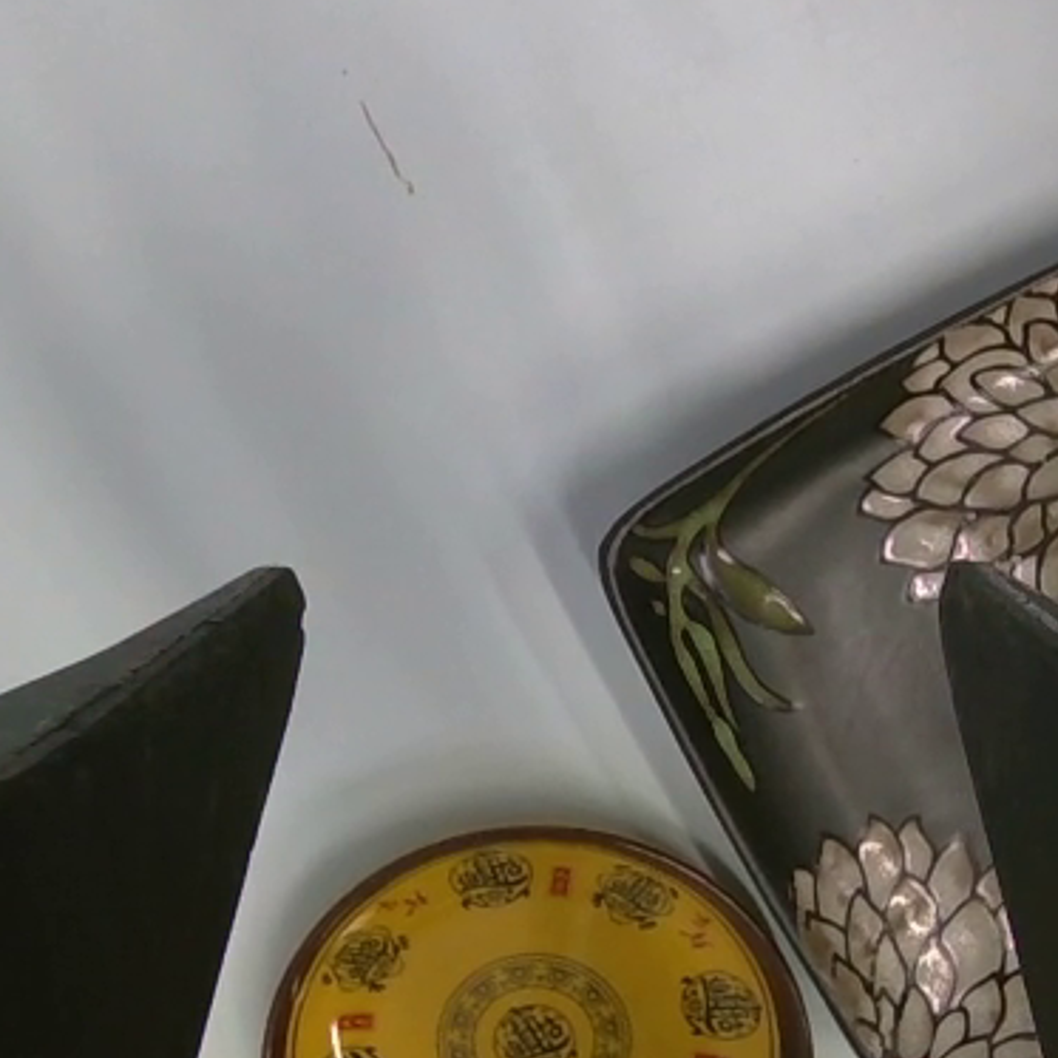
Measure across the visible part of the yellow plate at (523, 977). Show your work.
Actual size: about 14.0 cm
Opposite edges: (285, 981), (792, 981)
Size in the image = 792 - 285 = 507 px
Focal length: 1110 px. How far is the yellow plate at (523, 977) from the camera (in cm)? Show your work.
Distance = focal length * actual size / size in the image = 1110 * 14.0 / 507 = 30.7 cm
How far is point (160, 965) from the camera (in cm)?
10.6
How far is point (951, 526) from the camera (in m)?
0.29
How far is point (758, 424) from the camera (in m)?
0.29
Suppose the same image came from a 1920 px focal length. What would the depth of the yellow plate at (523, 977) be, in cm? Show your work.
Distance = focal length * actual size / size in the image = 1920 * 14.0 / 507 = 53.0 cm
